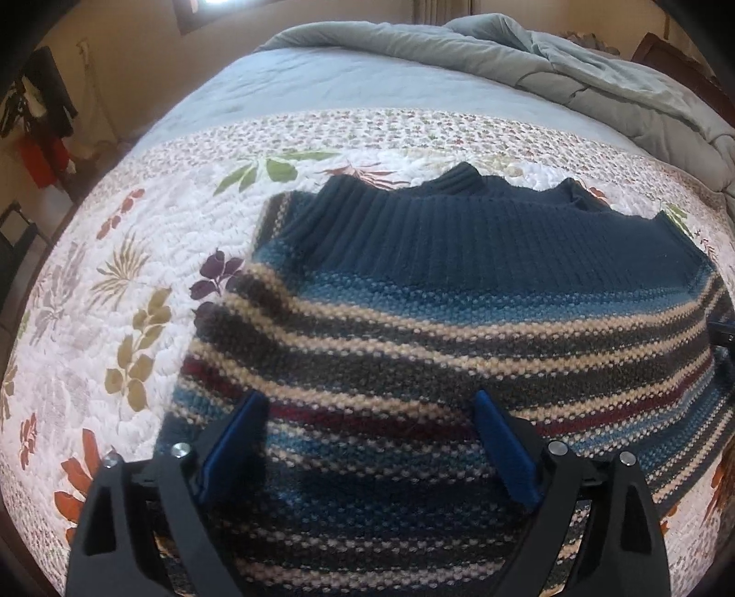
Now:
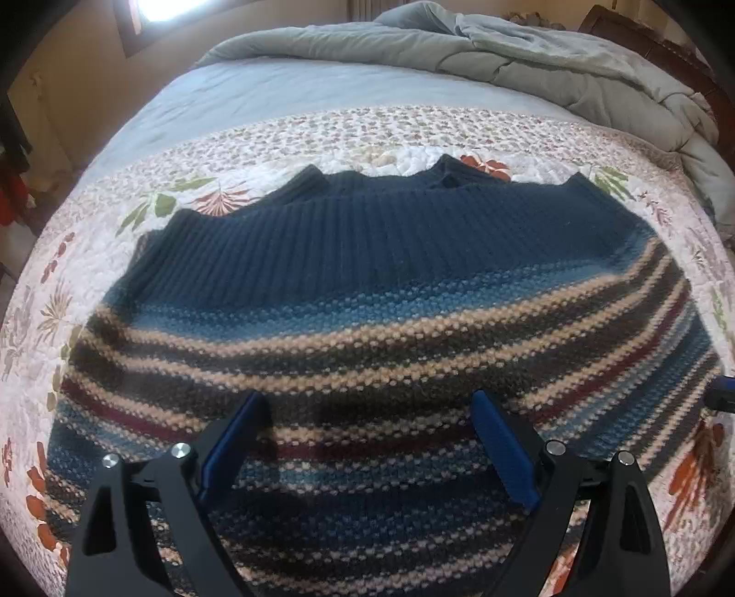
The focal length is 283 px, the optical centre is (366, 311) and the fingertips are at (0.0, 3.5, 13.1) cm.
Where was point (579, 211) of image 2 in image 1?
[666, 246]
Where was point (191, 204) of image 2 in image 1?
[320, 174]
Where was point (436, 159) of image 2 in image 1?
[556, 179]
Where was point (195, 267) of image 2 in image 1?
[373, 239]
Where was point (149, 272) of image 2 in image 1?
[315, 236]
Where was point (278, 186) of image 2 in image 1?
[423, 175]
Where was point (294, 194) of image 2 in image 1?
[457, 186]
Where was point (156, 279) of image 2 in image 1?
[327, 244]
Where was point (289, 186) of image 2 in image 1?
[448, 178]
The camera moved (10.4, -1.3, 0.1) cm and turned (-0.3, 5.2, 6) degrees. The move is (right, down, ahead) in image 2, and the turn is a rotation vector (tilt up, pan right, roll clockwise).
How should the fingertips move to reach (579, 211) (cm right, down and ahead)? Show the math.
Same point in image 1: (666, 246)
Lens distortion: too large to triangulate
Depth ≈ 16.8 cm
Right of the camera ≈ 17.1 cm
Down from the camera ≈ -8.0 cm
From the fingertips = (right, down, depth) − fingertips = (17.1, -8.0, 16.8) − (0.0, 3.5, 13.1) = (17.1, -11.5, 3.7) cm
Is that point where the fingertips would close? no
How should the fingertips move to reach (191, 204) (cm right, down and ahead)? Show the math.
Same point in image 1: (320, 174)
Lens distortion: too large to triangulate
Depth ≈ 24.3 cm
Right of the camera ≈ -18.7 cm
Down from the camera ≈ -11.4 cm
From the fingertips = (right, down, depth) − fingertips = (-18.7, -11.4, 24.3) − (0.0, 3.5, 13.1) = (-18.7, -14.9, 11.2) cm
Is that point where the fingertips would close? no
